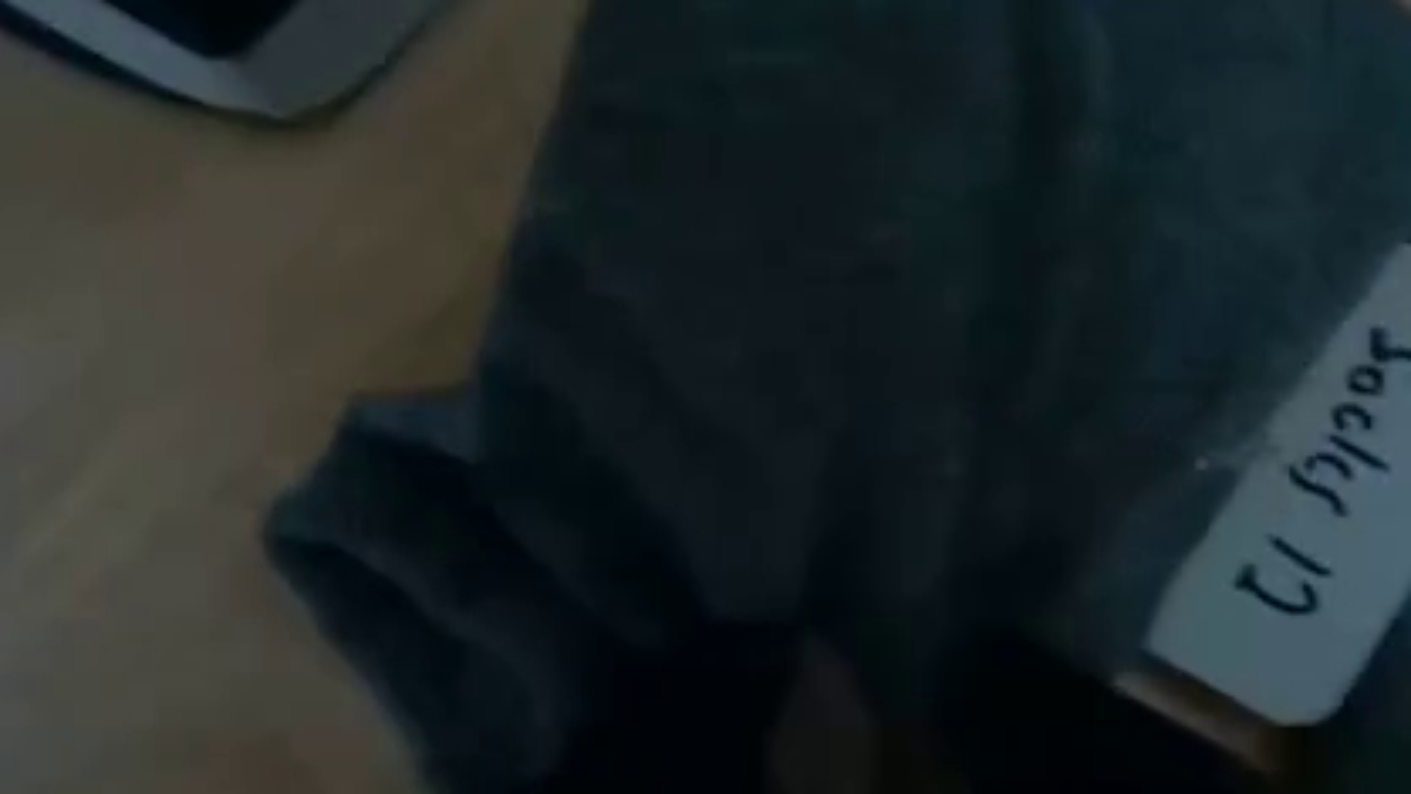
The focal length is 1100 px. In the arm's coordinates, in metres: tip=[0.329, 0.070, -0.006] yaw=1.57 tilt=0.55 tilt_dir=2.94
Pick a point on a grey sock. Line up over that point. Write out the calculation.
Grey sock: at (983, 265)
Spot straight below the gripper: (858, 671)
Gap right in the image ≈ 0.011 m
Gap up in the image ≈ 0.040 m
Image right, in the arm's axes = (cos(yaw), sin(yaw)) = (cos(1.57), sin(1.57)) = (0.001, 1.000)
Image up, in the arm's axes = (-sin(yaw), cos(yaw)) = (-1.000, 0.001)
Move = gap right × image right + gap up × image up = 0.011 × (0.001, 1.000) + 0.040 × (-1.000, 0.001) = (-0.040, 0.011) m
Goal = tip + move = (0.329, 0.070) + (-0.040, 0.011) = (0.289, 0.081) m
Distance to move = √((-0.040)² + 0.011²) = 0.041 m
Lined up before the move (within 0.02 m)? 0.041 ≥ 0.02, so no
